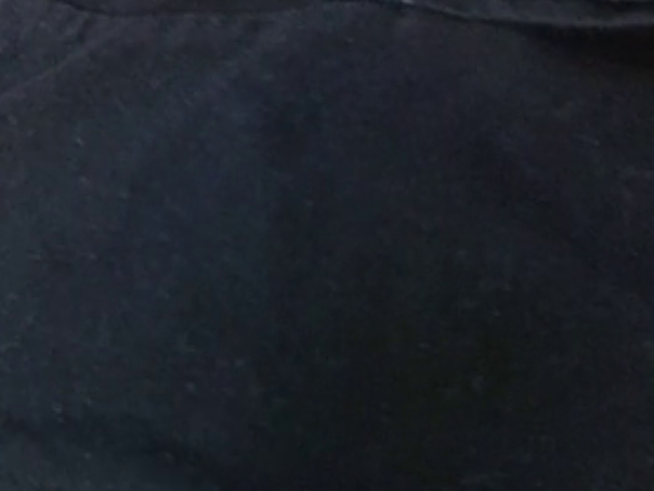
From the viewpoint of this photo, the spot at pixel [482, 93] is 12.4cm away.
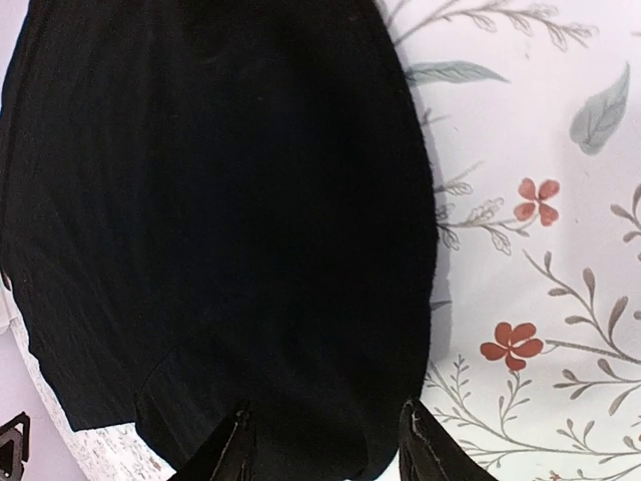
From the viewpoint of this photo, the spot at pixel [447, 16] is 8.5cm away.
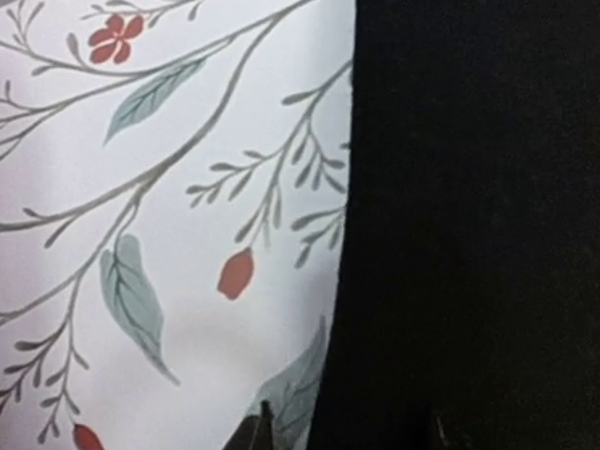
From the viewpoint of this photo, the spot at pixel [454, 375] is 9.8cm away.
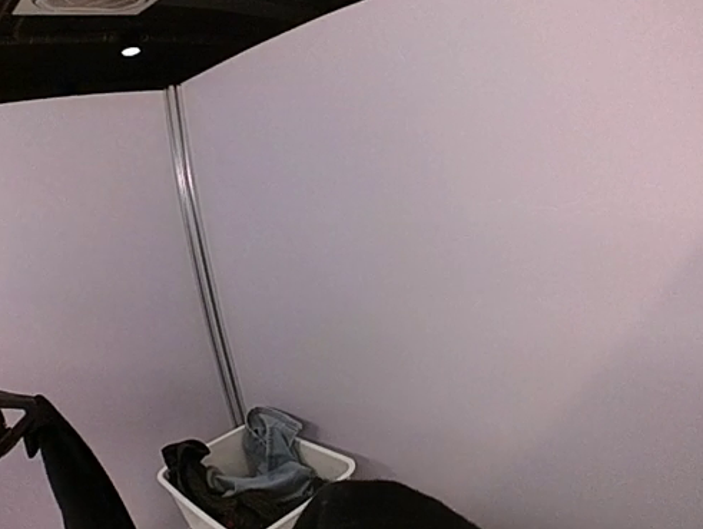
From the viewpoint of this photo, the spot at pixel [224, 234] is 99.8cm away.
